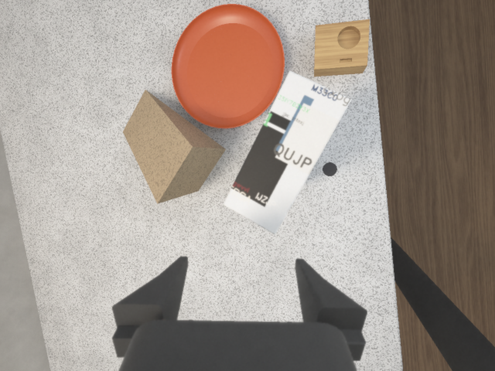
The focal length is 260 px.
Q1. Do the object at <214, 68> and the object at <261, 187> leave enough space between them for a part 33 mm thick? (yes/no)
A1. yes

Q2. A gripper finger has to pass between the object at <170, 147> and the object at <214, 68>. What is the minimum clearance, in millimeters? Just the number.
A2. 13

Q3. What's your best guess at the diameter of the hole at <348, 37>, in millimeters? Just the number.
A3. 28

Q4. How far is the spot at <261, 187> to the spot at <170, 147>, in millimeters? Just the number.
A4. 225

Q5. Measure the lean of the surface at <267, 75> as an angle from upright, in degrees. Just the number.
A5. 90

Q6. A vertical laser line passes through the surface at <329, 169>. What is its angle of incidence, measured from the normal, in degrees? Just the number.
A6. 0

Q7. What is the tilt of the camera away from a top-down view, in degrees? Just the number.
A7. 16

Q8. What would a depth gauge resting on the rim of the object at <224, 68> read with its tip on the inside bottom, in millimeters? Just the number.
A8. 17

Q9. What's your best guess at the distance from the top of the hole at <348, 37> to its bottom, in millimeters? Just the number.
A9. 10

